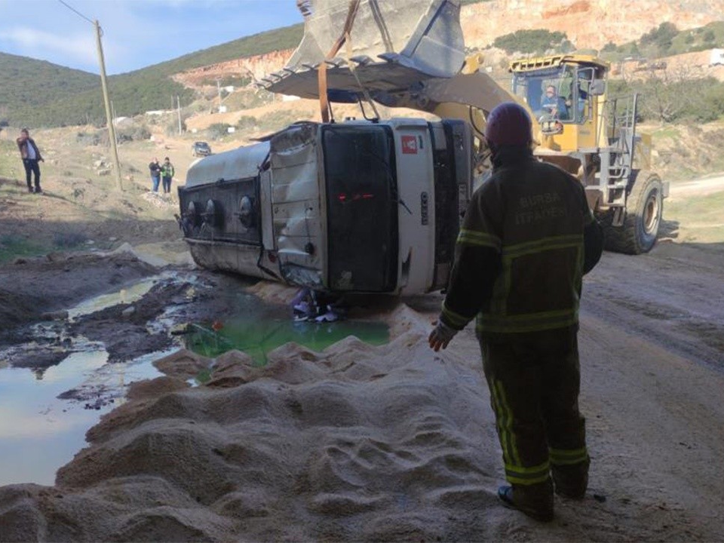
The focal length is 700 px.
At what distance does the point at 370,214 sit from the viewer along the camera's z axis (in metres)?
6.99

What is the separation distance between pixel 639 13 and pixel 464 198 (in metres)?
66.6

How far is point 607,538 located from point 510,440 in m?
0.52

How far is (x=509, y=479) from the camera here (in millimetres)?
2985

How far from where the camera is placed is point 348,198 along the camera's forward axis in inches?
273

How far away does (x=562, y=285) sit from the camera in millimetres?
2999

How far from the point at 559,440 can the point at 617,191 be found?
11184 millimetres

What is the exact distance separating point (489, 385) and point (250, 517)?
1.19 metres

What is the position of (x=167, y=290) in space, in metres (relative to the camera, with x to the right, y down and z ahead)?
(-2.86, 0.28, 10.17)

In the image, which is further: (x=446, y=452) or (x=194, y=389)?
(x=194, y=389)

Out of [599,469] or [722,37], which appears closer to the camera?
[599,469]

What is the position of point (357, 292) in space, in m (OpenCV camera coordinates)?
(-0.05, 0.23, 7.40)

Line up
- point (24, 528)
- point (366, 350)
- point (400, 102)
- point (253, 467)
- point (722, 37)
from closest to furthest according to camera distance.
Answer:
point (24, 528), point (253, 467), point (366, 350), point (400, 102), point (722, 37)

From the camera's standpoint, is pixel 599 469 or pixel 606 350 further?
pixel 606 350

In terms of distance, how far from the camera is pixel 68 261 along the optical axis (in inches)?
475

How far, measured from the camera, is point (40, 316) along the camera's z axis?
862 centimetres

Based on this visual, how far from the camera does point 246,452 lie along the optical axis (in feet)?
11.5

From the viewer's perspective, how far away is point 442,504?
10.1ft

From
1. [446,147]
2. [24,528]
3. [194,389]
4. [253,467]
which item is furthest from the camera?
[446,147]

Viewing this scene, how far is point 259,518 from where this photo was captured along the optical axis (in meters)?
2.98

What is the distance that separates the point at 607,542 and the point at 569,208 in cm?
136

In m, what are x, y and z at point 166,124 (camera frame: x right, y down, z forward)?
(-16.22, -12.16, 57.42)

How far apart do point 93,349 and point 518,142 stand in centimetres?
537
